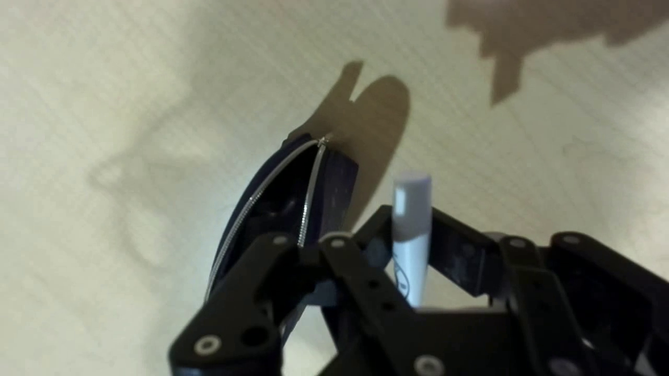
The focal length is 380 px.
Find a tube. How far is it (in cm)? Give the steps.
Pixel: (412, 225)
Edge pixels: (392, 239), (430, 239)
Size in pixels = 430 - 392 = 38 px
Real size ≈ 1.6 cm
Distance = focal length · real size / size in pixels = 380 · 1.6 / 38 = 16.0 cm
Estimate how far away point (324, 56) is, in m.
0.275
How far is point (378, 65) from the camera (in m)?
0.271
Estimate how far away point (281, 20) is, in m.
0.272
